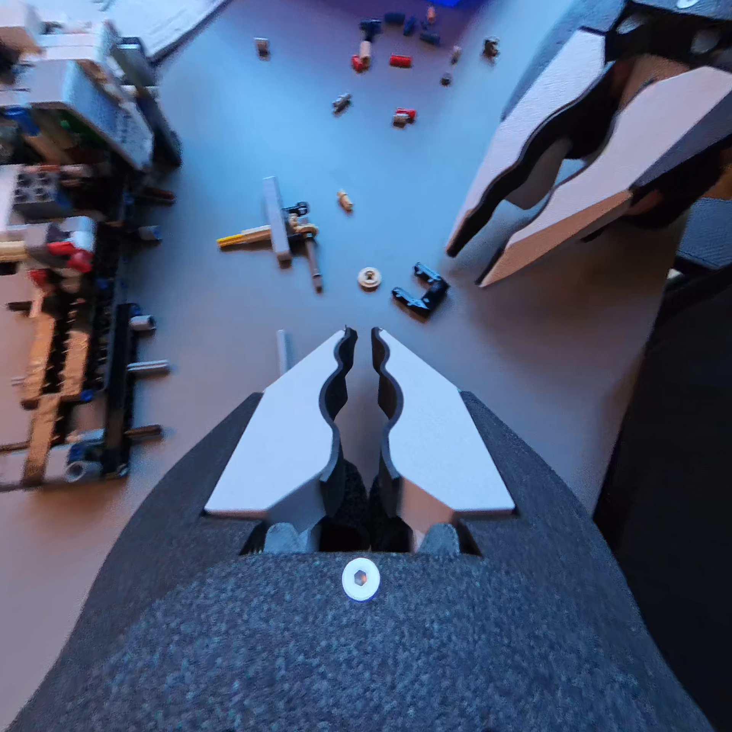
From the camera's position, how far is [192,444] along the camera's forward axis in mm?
148

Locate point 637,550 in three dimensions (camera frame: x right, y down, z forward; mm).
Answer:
(119, 81, 135)

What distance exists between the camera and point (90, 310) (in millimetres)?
143

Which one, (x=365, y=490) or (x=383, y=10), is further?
(x=383, y=10)

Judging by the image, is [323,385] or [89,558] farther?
[89,558]

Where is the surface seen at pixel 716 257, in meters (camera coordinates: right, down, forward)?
(0.287, -0.089, 0.251)

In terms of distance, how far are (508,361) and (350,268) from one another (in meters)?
0.103

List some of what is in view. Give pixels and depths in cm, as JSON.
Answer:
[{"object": "tan round gear", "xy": [369, 279], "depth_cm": 17.7}, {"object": "black U-shaped bracket", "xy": [435, 296], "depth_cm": 17.0}]

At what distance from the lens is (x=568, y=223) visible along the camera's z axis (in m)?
0.132

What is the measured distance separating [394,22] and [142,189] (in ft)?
0.773

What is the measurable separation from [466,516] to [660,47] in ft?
0.654

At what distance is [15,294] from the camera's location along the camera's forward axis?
16.5 cm

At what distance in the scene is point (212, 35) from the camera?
0.755ft

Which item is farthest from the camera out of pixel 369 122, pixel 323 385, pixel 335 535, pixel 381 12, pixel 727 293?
pixel 381 12

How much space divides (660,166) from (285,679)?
0.181 metres

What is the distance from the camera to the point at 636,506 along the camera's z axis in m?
0.140

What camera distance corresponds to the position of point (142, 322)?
0.511 ft

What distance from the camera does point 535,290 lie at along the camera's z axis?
181mm
